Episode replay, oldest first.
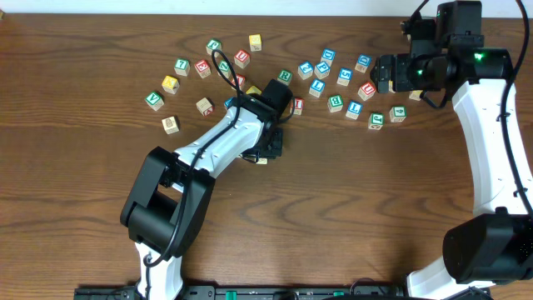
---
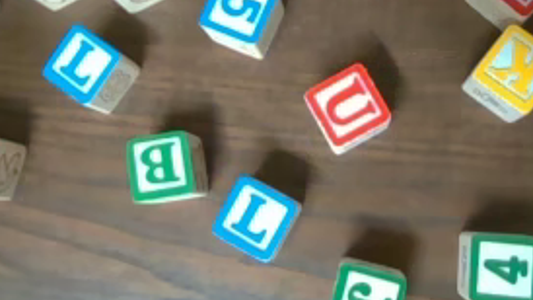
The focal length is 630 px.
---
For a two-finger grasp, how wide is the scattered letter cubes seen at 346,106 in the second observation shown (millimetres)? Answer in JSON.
{"answer_mm": 32}
